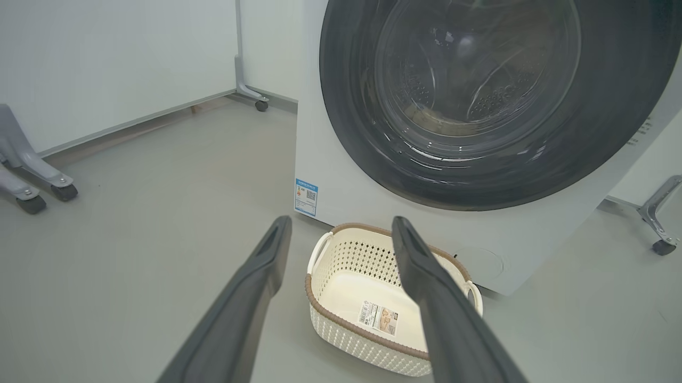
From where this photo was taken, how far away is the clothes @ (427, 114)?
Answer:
501 millimetres.
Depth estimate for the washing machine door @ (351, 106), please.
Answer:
492 millimetres.
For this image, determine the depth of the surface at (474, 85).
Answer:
441 millimetres.
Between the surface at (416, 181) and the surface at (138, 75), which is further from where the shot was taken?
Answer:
The surface at (138, 75).
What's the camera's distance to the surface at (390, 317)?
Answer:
556 millimetres.
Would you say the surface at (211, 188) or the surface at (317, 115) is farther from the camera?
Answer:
The surface at (211, 188).
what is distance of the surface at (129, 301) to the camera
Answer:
524 millimetres.
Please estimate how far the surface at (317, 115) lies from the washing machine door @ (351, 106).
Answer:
94 millimetres.
